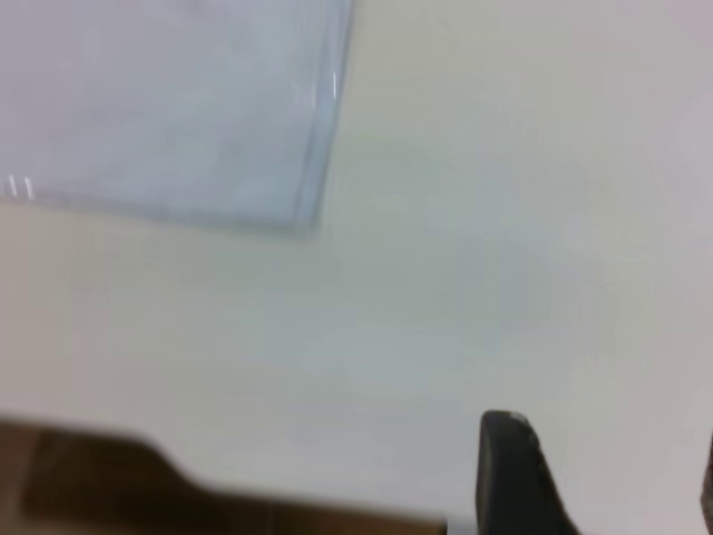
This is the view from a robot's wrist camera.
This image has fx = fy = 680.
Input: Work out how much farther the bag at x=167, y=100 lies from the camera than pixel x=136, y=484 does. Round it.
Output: Approximately 9cm.
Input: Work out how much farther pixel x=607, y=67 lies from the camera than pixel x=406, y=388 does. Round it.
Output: Approximately 9cm.
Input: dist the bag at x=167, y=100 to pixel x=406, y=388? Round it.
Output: Approximately 29cm.
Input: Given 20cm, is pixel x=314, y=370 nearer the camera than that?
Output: No.
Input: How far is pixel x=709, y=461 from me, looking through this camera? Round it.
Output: Approximately 45cm.
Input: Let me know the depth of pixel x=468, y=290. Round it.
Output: Approximately 50cm.
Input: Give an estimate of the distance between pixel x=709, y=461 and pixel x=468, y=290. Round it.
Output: Approximately 19cm.
